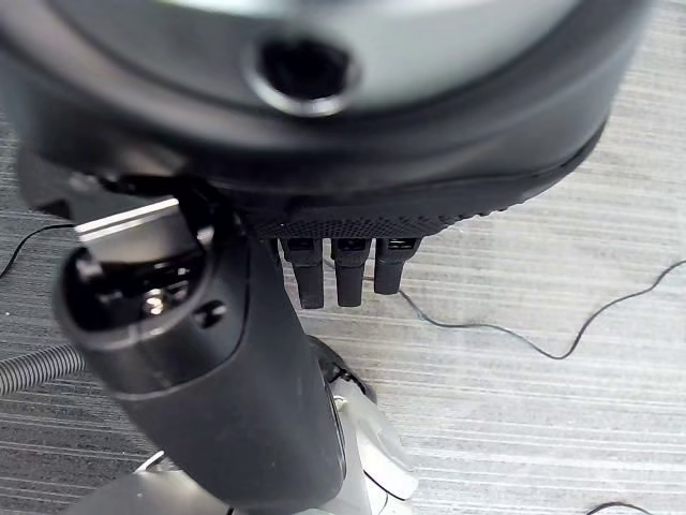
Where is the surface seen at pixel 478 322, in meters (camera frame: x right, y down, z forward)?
(0.256, 0.099, 0.609)

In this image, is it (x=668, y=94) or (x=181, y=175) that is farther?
(x=668, y=94)

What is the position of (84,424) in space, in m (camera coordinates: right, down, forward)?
(-0.487, 0.291, 0.608)

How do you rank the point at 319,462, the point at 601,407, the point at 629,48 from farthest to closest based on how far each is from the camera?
1. the point at 601,407
2. the point at 319,462
3. the point at 629,48

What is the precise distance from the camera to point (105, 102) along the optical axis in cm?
4.6

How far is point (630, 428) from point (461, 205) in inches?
30.66

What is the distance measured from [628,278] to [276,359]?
2.546 feet

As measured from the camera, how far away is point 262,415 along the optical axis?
0.066 m

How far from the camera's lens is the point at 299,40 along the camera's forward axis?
44mm

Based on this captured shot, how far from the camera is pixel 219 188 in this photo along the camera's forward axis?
0.060 meters

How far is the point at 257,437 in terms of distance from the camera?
68 millimetres

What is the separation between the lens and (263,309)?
63 mm

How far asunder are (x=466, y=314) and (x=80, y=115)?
25.03 inches

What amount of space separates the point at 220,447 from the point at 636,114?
0.902 metres

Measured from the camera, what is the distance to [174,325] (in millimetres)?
50

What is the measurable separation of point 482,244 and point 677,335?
398 millimetres

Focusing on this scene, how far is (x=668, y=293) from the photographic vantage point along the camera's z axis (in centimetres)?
60.6

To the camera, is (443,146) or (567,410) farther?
(567,410)

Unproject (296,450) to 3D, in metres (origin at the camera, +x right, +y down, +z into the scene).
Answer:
(-0.011, 0.043, 0.077)

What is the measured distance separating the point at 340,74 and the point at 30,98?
0.044m

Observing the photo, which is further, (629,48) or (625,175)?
(625,175)

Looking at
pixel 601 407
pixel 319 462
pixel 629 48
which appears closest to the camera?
pixel 629 48

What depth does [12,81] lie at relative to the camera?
0.043 metres
